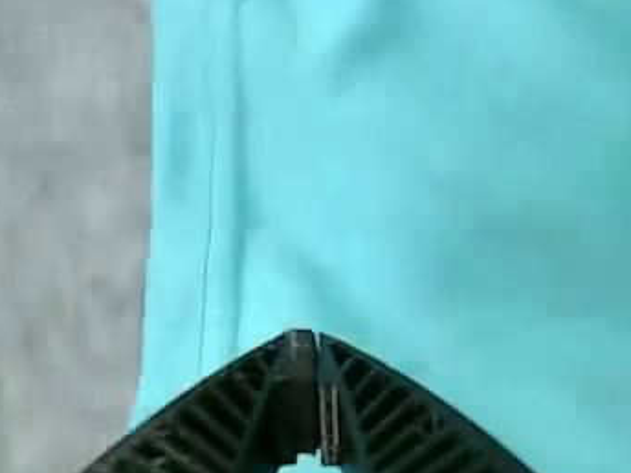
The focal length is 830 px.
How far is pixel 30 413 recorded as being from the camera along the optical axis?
18.9 centimetres

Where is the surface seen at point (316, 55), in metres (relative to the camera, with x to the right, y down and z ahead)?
(0.000, -0.040, 0.185)

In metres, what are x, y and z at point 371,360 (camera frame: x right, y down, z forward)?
(0.008, 0.018, 0.120)

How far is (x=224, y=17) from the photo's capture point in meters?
0.18

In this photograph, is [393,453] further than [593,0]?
No

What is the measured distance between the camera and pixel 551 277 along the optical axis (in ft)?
0.59

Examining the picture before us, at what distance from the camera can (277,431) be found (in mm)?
116

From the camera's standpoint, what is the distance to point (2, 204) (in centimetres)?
19.1

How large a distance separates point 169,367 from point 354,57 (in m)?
0.08

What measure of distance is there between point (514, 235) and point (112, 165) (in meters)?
0.09

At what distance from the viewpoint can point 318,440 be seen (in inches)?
4.65

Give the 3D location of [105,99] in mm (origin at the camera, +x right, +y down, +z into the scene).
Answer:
(-47, -31, 189)

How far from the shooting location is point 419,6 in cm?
18.3

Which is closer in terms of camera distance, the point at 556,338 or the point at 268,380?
the point at 268,380

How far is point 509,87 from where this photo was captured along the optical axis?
181 mm

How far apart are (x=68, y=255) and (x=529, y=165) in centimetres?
10.4

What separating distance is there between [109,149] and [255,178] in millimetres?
34

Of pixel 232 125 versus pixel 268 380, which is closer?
pixel 268 380

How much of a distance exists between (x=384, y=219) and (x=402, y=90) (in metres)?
0.03

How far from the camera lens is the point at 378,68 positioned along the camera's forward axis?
18.4cm
